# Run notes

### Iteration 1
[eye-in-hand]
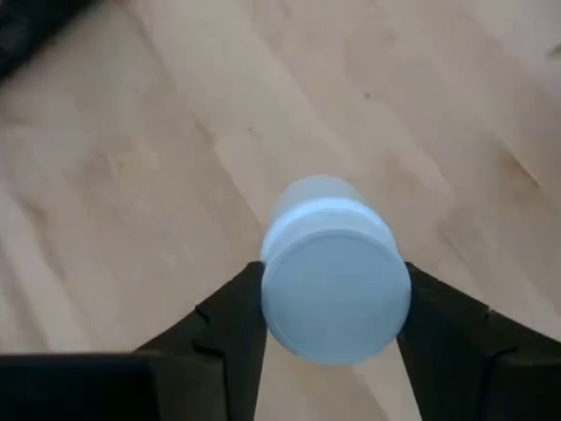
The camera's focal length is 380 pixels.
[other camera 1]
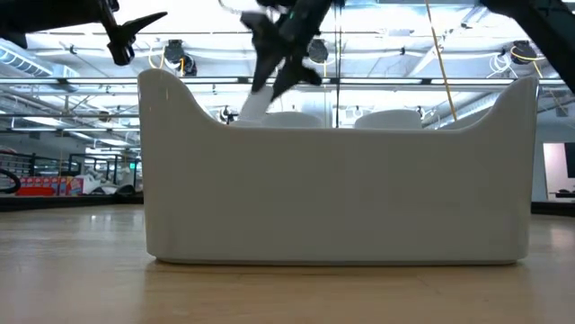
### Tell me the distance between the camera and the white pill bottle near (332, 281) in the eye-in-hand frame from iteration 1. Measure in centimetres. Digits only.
9.1

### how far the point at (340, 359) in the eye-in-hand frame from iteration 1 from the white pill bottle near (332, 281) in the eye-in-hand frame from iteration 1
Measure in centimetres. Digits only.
2.1


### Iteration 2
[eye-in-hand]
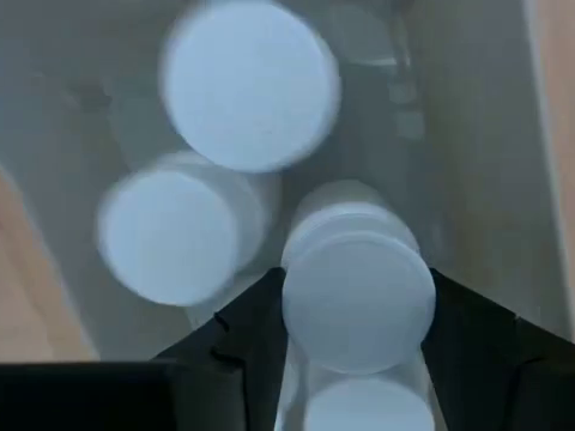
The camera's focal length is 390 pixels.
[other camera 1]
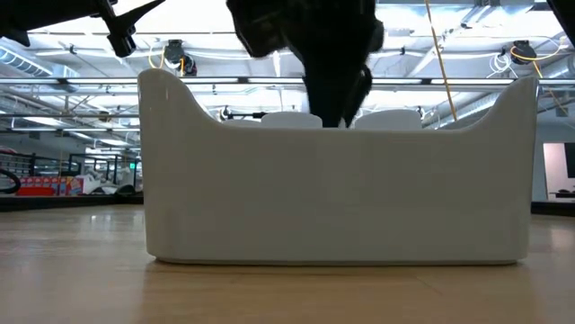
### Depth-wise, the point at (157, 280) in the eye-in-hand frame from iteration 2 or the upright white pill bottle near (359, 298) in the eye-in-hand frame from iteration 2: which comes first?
upright white pill bottle near (359, 298) in the eye-in-hand frame from iteration 2

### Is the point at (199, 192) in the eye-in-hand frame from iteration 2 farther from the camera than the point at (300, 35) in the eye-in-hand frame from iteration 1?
No

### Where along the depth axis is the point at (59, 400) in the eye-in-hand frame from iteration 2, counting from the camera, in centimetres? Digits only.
3.7

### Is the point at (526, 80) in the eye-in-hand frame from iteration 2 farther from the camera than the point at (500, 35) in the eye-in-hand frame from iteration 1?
No

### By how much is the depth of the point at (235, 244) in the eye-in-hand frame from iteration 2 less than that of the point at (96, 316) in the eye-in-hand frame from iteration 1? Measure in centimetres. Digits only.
24.4

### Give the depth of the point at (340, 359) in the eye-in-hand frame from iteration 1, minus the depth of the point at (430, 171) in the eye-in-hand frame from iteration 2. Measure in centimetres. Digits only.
-6.0

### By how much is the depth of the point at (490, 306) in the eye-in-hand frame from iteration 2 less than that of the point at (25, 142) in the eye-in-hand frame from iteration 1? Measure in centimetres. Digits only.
33.0

